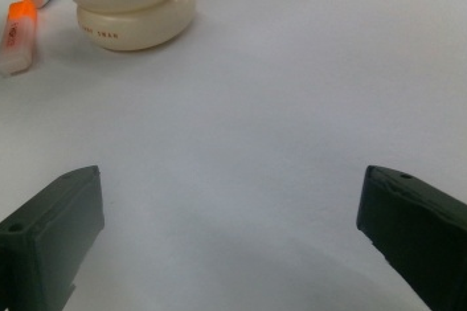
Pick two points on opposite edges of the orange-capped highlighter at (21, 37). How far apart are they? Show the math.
Actual size ~ 2.7 cm
Endpoints: (4, 34), (35, 40)
Size in the image = sqrt((35 - 4)**2 + (40 - 34)**2) = 32 px
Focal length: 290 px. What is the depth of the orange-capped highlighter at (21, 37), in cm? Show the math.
Distance from the camera = focal length * actual size / size in the image = 290 * 2.7 / 32 = 24.5 cm
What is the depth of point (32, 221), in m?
0.062
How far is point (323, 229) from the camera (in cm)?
13.0
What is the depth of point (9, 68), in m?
0.231
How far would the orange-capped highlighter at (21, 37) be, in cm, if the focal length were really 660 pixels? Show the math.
Distance from the camera = focal length * actual size / size in the image = 660 * 2.7 / 32 = 55.7 cm
